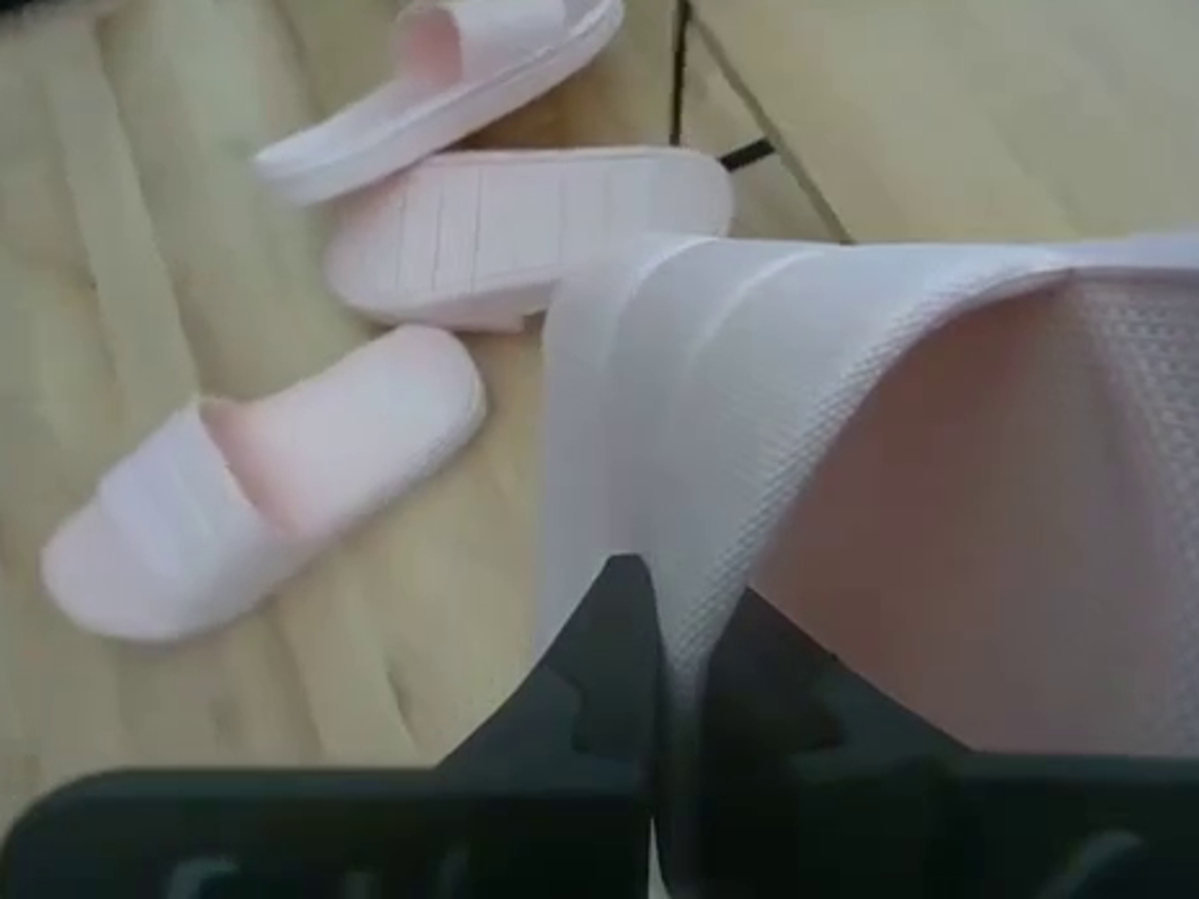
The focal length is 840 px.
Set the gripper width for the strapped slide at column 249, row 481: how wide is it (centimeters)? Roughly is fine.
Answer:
10
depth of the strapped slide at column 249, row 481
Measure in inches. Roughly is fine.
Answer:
17
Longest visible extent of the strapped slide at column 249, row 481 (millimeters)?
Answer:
241
